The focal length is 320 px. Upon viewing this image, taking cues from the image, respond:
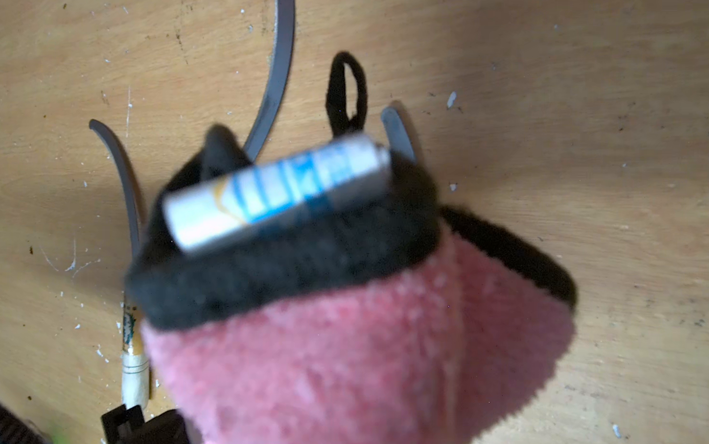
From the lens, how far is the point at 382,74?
0.651 feet

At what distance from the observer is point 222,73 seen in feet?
0.81

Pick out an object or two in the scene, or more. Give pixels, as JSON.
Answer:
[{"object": "pink rag", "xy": [338, 383]}]

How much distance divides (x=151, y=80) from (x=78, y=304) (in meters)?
0.28

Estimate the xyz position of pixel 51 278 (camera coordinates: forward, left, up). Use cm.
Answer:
(38.5, 39.4, -6.8)

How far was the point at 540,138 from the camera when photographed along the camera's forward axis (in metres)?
0.17

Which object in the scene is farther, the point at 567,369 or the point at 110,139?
the point at 110,139

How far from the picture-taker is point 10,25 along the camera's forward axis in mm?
368

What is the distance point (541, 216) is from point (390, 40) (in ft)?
0.41

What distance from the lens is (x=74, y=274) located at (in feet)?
1.19

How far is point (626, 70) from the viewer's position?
0.16 metres

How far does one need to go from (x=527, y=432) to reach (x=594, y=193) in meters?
0.12

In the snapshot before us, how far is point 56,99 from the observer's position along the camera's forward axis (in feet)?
1.12

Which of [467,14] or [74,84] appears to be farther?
[74,84]

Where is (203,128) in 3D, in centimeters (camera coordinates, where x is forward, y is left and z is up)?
(25.9, 12.7, 7.3)

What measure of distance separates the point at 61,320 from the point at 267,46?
42.6cm

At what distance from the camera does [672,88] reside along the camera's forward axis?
15.2cm

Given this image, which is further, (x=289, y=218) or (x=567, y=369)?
(x=567, y=369)
